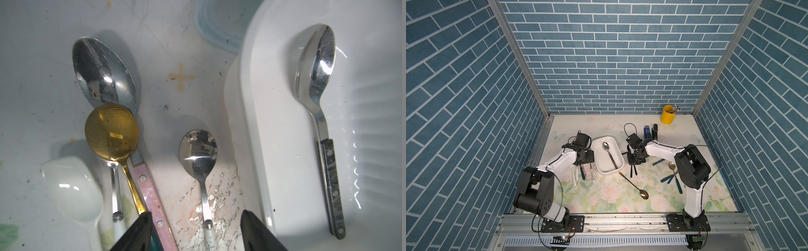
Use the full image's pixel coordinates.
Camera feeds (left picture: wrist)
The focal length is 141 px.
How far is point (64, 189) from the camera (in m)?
0.118
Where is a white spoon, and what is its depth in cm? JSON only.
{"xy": [74, 191], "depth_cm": 11.9}
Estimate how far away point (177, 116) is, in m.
0.136
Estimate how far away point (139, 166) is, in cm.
12.6
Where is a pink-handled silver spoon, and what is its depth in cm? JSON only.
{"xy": [101, 71], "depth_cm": 10.3}
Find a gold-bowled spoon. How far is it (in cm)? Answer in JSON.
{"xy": [112, 130], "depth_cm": 11.5}
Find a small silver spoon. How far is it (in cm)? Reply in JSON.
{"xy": [198, 150], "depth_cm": 11.9}
